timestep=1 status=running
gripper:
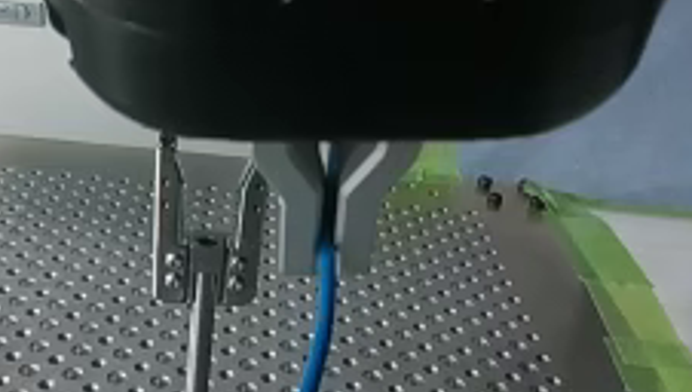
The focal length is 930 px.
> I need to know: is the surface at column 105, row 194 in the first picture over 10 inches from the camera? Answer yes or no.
Yes.
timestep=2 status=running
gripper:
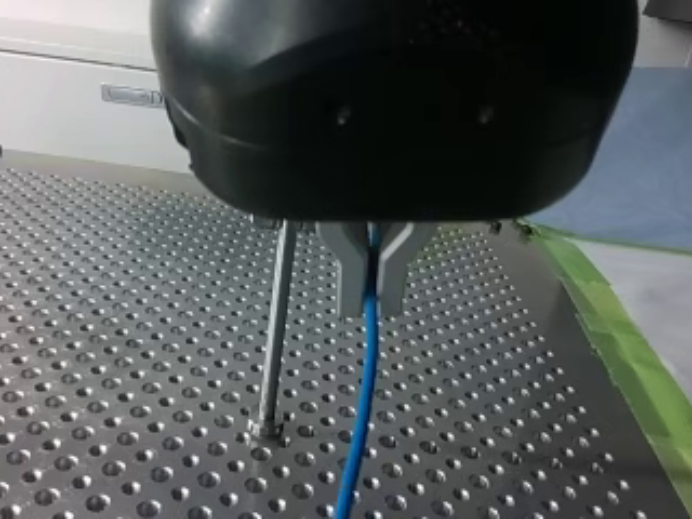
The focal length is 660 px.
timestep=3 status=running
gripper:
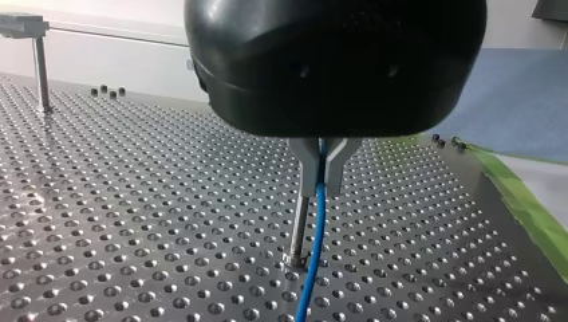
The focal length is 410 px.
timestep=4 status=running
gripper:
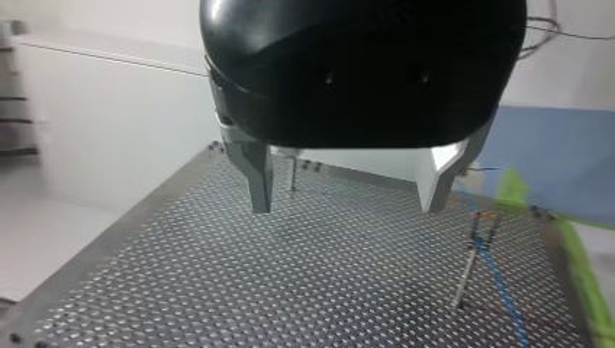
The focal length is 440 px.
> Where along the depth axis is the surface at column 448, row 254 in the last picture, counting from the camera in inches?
31.7
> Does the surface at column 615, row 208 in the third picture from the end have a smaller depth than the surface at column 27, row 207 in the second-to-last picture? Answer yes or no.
No.
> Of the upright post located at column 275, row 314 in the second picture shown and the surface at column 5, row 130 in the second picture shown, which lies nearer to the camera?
upright post located at column 275, row 314 in the second picture shown
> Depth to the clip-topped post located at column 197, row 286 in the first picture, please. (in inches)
11.1
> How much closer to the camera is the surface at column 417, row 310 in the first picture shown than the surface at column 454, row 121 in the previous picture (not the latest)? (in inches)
11.2
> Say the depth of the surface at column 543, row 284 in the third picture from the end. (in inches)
21.0
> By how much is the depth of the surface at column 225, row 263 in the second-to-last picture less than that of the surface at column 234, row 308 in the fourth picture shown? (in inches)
14.2
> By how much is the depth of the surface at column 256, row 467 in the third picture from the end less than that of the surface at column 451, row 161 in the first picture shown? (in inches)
17.2
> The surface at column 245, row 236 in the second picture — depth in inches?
21.1
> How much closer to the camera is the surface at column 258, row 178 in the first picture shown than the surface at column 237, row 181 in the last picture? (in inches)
27.1
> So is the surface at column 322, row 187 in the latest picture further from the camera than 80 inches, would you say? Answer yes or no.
No.
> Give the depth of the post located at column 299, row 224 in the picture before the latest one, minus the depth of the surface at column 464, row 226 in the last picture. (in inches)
-24.7
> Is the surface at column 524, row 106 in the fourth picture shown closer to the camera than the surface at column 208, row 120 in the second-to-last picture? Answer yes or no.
No.
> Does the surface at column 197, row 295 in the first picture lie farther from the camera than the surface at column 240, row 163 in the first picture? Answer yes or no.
No.
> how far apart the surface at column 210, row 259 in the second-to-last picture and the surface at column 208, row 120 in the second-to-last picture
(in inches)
13.1
